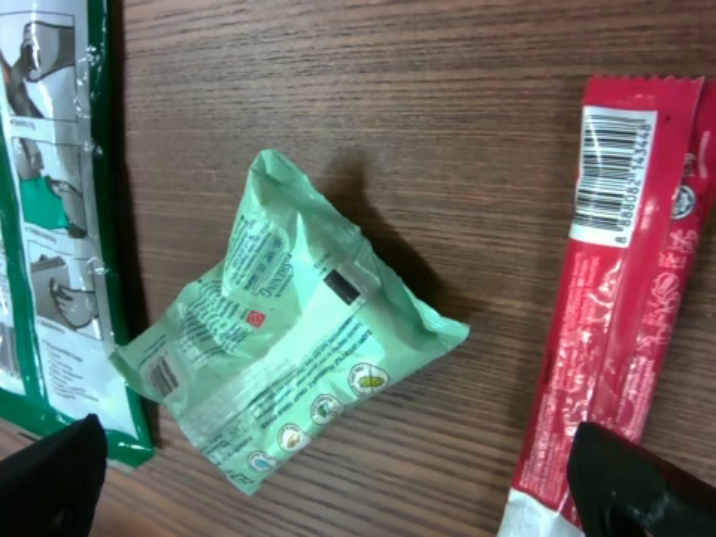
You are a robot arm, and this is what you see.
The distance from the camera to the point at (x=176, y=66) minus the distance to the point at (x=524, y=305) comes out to 30 mm.
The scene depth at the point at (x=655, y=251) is 117 mm.
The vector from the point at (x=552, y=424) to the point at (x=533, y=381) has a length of 15 mm.
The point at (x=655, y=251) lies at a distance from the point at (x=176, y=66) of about 166 mm.
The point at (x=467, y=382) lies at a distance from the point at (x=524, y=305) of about 33 mm.
